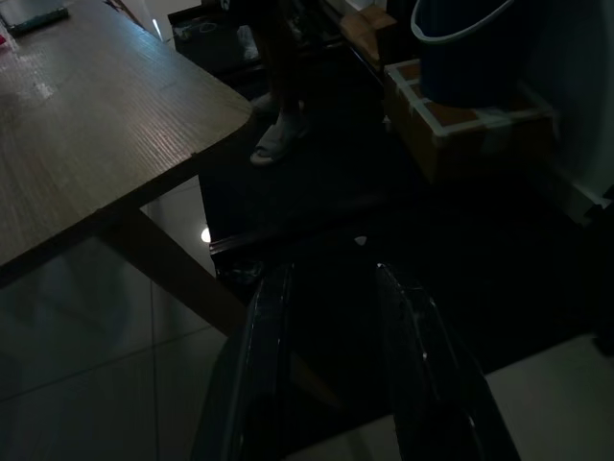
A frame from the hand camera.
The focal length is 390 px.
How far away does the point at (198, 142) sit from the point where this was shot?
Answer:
0.247 meters, roughly.
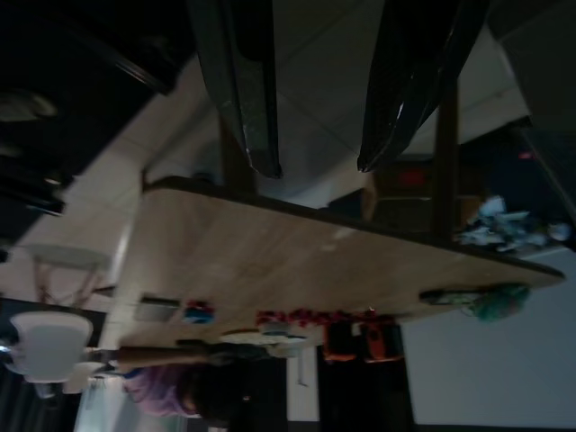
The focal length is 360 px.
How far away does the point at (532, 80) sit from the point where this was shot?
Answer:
0.843 meters, roughly.
